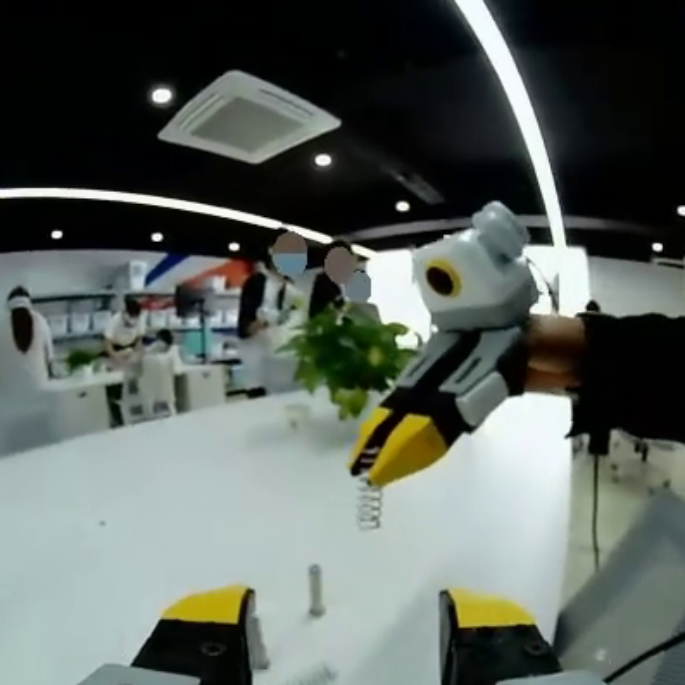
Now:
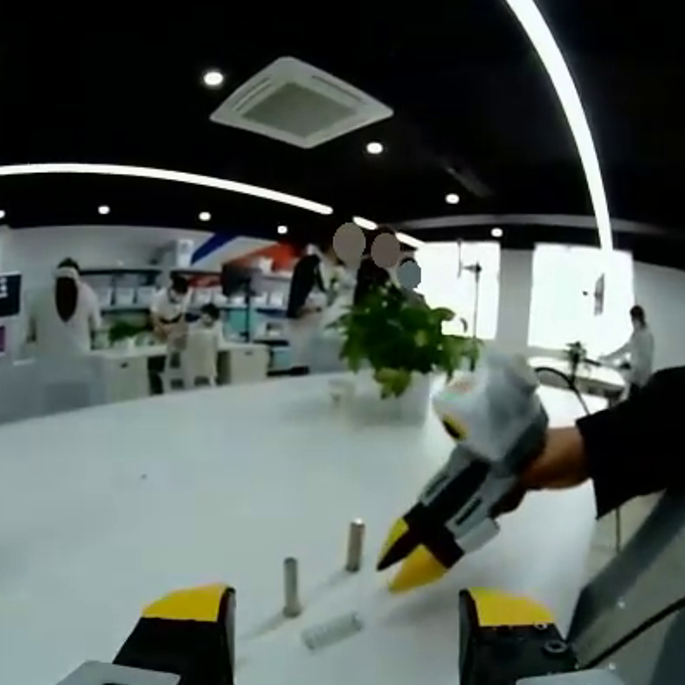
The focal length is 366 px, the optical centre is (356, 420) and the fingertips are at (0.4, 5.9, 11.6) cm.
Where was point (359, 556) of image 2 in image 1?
[322, 598]
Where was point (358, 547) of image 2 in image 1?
[320, 589]
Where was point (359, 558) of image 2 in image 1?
[323, 600]
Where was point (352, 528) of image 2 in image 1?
[314, 570]
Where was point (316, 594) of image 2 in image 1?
[283, 644]
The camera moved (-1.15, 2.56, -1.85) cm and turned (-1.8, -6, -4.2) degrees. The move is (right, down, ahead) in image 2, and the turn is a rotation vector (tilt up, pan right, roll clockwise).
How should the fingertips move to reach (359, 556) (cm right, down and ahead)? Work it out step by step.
In image 1: (322, 598)
Lens distortion: too large to triangulate
Depth ≈ 35.6 cm
Right of the camera ≈ 0.3 cm
Down from the camera ≈ 13.9 cm
From the fingertips = (right, down, depth) − fingertips = (0.3, 13.9, 35.6) − (0.4, 5.9, 11.6) = (-0.1, 8.0, 24.0) cm
If I closed now, would that point be between the fingertips? no
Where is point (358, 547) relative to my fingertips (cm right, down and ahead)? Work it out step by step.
In image 1: (320, 589)
Lens distortion: too large to triangulate
Depth ≈ 35.1 cm
Right of the camera ≈ 0.1 cm
Down from the camera ≈ 12.8 cm
From the fingertips = (right, down, depth) − fingertips = (0.1, 12.8, 35.1) − (0.4, 5.9, 11.6) = (-0.3, 6.9, 23.5) cm
If I closed now, would that point be between the fingertips? no
